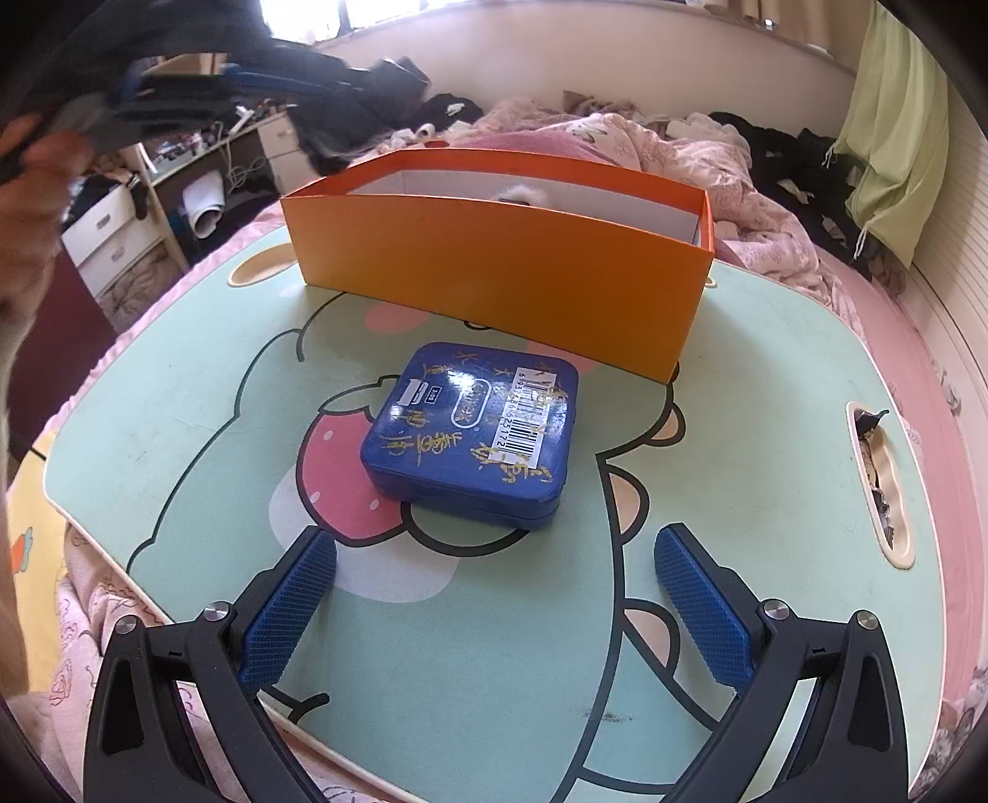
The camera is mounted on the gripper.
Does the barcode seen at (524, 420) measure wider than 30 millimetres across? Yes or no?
no
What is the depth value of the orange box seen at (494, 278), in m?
0.161 metres
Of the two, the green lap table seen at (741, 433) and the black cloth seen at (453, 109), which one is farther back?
the black cloth
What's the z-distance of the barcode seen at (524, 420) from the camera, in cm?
11.9 centimetres
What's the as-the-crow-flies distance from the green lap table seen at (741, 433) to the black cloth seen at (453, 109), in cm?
139.5 centimetres
